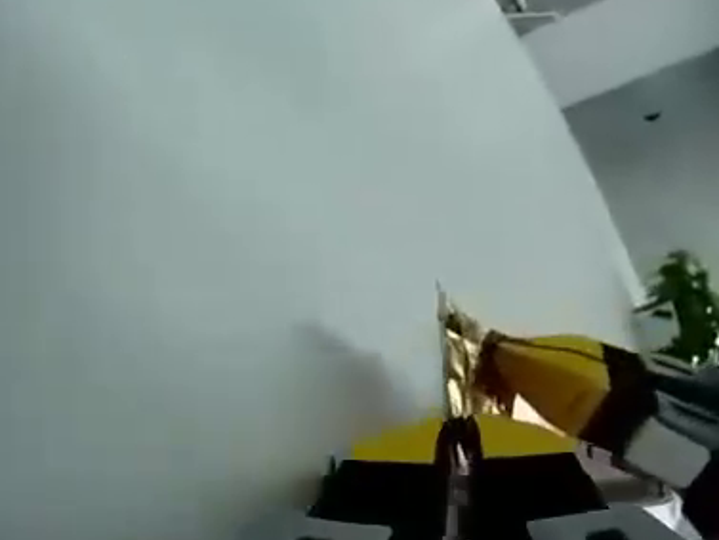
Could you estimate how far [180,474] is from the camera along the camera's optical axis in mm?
95

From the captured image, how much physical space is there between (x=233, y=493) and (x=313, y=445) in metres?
0.036

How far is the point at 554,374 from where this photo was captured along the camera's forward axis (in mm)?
134

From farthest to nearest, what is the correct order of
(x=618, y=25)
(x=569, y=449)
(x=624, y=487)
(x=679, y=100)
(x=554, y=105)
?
(x=679, y=100)
(x=618, y=25)
(x=554, y=105)
(x=624, y=487)
(x=569, y=449)

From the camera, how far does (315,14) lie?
206 millimetres

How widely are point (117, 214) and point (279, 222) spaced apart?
2.53 inches

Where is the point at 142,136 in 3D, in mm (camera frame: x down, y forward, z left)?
(-40, 115, 74)

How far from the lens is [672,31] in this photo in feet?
6.008

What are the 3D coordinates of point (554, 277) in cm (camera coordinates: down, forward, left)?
(1.1, 40.6, -21.1)

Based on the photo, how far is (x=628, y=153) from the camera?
8.704 ft

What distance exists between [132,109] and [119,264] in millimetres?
52

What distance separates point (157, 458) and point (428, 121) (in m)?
0.267

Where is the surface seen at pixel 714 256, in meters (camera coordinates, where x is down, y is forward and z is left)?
(-0.029, 1.910, -2.312)

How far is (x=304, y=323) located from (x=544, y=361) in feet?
0.295

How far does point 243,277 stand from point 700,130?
3593 mm

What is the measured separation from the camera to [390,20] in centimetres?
28.3

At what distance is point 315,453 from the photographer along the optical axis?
131 mm

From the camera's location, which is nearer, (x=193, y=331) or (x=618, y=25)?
(x=193, y=331)

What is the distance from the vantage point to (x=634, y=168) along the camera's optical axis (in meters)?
2.581

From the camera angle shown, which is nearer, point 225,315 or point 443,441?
point 443,441

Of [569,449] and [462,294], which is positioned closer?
[569,449]

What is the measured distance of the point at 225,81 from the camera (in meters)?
0.147

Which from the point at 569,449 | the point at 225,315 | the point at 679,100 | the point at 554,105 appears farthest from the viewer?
the point at 679,100
